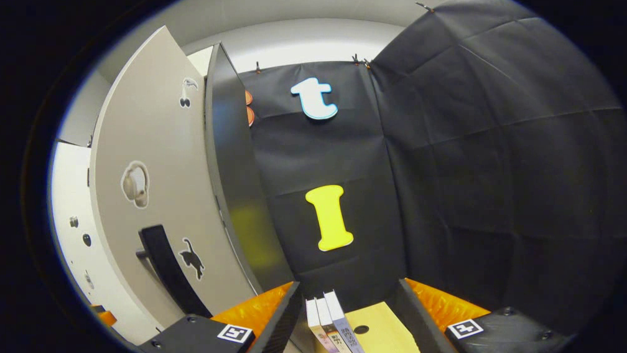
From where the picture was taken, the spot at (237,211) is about 14.6 inches away.
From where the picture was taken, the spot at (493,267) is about 15.3 inches away.
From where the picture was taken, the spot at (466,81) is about 17.1 inches away.
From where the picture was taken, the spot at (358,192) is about 33.8 inches away.
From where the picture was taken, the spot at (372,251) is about 32.7 inches away.
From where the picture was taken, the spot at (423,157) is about 27.6 inches away.
